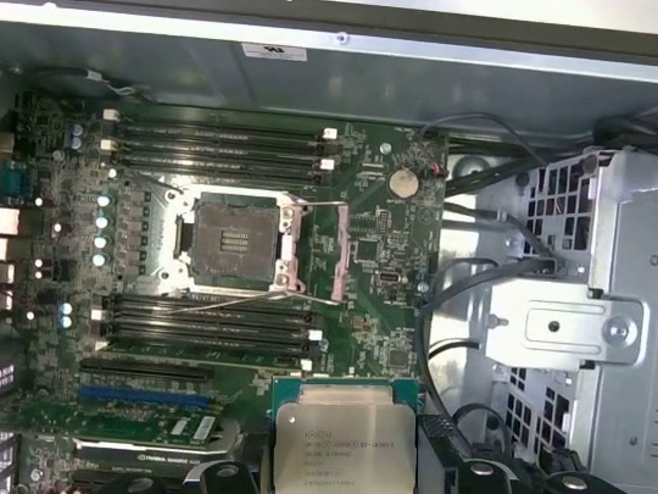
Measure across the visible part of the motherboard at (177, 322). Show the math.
Actual size ≈ 28.4 cm
Edge pixels: (13, 306), (411, 346)
Size in the image = √((411 - 13)² + (346 - 306)²) = 400 px
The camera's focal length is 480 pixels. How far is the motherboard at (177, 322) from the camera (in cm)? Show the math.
Distance = focal length · actual size / size in the image = 480 · 28.4 / 400 = 34.1 cm
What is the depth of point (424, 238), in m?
0.344
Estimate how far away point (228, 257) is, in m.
0.340
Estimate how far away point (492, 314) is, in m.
0.263
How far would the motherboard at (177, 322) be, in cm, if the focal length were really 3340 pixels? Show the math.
Distance = focal length · actual size / size in the image = 3340 · 28.4 / 400 = 237.1 cm
